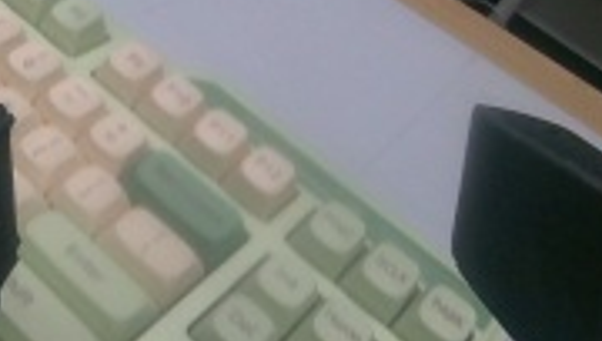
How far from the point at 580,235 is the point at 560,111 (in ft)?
1.156

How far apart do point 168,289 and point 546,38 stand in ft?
5.208

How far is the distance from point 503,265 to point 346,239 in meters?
0.119

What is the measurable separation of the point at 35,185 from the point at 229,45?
156mm

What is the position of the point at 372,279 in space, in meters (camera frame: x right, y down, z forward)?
(0.019, 0.030, 0.211)

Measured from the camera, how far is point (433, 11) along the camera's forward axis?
0.466m

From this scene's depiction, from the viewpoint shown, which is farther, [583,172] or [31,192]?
[31,192]

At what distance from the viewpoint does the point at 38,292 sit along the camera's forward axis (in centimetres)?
16.9

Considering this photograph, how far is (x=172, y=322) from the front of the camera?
0.187 meters

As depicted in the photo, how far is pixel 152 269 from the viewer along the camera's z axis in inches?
7.39

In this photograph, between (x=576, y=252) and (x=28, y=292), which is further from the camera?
(x=28, y=292)

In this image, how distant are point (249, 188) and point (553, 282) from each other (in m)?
0.136

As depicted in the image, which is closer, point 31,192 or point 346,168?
point 31,192

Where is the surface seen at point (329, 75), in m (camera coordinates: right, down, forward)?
(0.012, -0.045, 0.347)

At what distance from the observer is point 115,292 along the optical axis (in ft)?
0.585

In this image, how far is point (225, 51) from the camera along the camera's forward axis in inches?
12.81

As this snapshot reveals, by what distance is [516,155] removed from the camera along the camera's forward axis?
0.096 m

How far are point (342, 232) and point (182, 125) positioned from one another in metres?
0.059

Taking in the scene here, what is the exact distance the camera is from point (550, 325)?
0.090 meters

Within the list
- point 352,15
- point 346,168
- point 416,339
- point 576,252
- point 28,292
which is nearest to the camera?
point 576,252

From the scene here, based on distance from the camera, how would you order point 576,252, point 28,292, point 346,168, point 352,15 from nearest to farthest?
point 576,252 < point 28,292 < point 346,168 < point 352,15

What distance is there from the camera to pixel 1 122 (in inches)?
3.51

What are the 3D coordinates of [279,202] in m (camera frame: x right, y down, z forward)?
(-0.007, 0.009, 0.222)
